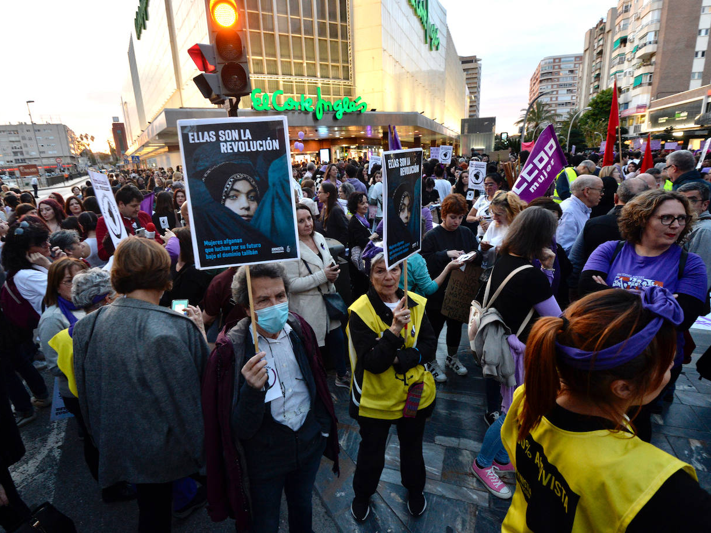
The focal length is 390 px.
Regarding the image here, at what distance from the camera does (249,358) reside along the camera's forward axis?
199 cm

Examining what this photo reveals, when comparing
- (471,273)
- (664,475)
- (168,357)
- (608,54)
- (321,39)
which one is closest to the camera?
(664,475)

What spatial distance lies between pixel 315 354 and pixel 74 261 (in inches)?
81.4

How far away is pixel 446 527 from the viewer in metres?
2.62

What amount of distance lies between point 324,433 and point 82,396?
4.44 ft

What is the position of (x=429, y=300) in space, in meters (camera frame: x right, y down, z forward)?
(0.85, 0.39, 4.48)

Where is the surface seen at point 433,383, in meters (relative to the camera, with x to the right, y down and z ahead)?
(0.52, 0.78, 2.61)

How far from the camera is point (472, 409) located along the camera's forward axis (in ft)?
12.7

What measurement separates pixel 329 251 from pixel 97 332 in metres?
2.61

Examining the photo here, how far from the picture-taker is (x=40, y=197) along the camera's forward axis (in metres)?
30.1

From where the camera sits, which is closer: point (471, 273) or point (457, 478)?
point (457, 478)

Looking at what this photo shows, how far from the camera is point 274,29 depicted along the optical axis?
30.3 m

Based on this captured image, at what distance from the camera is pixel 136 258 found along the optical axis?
2.02m

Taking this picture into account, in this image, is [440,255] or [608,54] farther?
[608,54]

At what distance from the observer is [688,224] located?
277 centimetres

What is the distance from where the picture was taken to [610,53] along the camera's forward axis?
78142 mm

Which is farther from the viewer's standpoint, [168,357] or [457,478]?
[457,478]

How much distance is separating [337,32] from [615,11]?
71250 mm

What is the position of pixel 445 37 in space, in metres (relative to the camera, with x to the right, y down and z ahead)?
(13.80, -35.42, 60.38)

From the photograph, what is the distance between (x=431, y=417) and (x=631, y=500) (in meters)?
2.82

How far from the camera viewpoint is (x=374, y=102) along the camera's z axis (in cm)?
3418

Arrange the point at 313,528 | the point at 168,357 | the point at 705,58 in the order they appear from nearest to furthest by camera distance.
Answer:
the point at 168,357 → the point at 313,528 → the point at 705,58

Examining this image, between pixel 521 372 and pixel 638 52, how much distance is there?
8133cm
